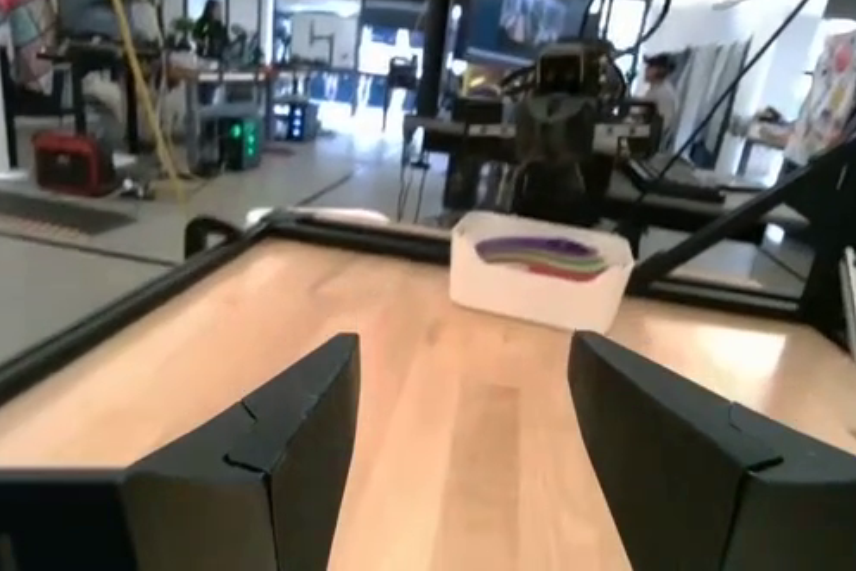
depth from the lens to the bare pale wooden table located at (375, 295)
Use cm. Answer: roughly 63.0cm
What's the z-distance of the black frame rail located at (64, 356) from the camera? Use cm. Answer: roughly 42.6cm
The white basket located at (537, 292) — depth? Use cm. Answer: roughly 58.8cm
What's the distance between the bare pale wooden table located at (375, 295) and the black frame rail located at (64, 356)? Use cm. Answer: roughly 30.5cm
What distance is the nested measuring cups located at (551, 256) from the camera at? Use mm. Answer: roughly 617mm
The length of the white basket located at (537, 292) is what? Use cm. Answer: roughly 18.2cm
